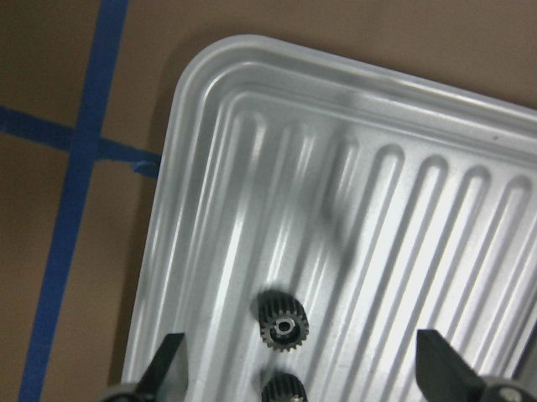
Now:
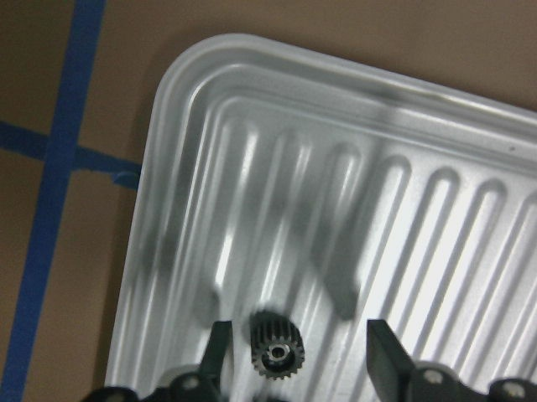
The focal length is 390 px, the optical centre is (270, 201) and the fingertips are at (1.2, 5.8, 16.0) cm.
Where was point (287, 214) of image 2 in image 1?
[292, 199]
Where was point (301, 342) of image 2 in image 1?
[305, 317]
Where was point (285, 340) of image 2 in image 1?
[291, 314]
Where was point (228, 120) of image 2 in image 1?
[239, 113]
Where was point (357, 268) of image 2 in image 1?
[355, 248]
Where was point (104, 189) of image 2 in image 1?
[125, 178]
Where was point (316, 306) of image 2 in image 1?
[319, 285]
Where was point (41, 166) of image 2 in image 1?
[67, 157]
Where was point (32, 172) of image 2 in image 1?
[58, 163]
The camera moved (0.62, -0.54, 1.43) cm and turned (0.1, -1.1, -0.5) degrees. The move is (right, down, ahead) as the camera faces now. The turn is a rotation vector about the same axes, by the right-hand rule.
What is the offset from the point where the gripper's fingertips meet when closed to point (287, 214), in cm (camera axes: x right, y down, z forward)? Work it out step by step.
Same point in image 1: (292, 199)
Lens distortion: small
With the camera's turn undone = (292, 199) rotated by (-0.1, 1.1, 0.5) degrees = (300, 200)
Shift in y = 200 - 214 = -14 px
Pixels from centre = 200 - 201 = -1 px
Depth = (focal length * move down - pixels from centre * move ahead) / shift = (390 * (-0.54) - (-1) * 1.43) / (-14) = (-210.6 - (-1.43)) / (-14) = -209.17 / (-14) = 14.9 cm
Right of the camera = (x - centre x) * depth / focal length = (287 - 270) * 14.9 / 390 = 0.6 cm
Down from the camera = (y - centre y) * depth / focal length = (214 - 201) * 14.9 / 390 = 0.5 cm
Offset = (right, down, depth) - fingertips = (0.6, 0.5, 14.9) - (1.2, 5.8, 16.0) = (-0.6, -5.3, -1.1) cm
Between the fingers? no
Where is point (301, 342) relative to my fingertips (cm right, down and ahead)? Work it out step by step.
Same point in image 1: (305, 317)
Lens distortion: small
With the camera's turn undone = (305, 317) rotated by (-0.1, 1.1, 0.5) degrees = (312, 318)
Shift in y = 318 - 342 = -24 px
Pixels from centre = 318 - 201 = 117 px
Depth = (focal length * move down - pixels from centre * move ahead) / shift = (390 * (-0.54) - 117 * 1.43) / (-24) = (-210.6 - 167.31) / (-24) = -377.91 / (-24) = 15.7 cm
Right of the camera = (x - centre x) * depth / focal length = (301 - 270) * 15.7 / 390 = 1.2 cm
Down from the camera = (y - centre y) * depth / focal length = (342 - 201) * 15.7 / 390 = 5.7 cm
Offset = (right, down, depth) - fingertips = (1.2, 5.7, 15.7) - (1.2, 5.8, 16.0) = (0.0, -0.1, -0.3) cm
Between the fingers? yes
